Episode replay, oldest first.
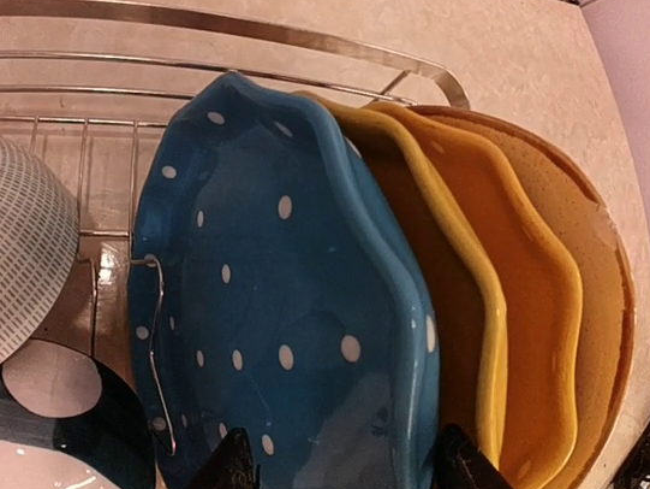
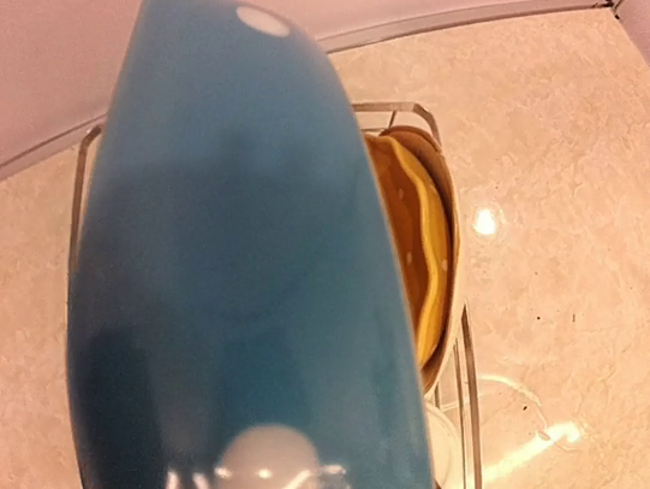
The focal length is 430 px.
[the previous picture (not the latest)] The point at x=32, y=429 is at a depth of 10.9cm.
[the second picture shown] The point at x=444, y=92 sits 47.4cm from the camera.
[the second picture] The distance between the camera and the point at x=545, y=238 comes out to 44.0cm.
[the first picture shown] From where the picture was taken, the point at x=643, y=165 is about 57.0cm away.
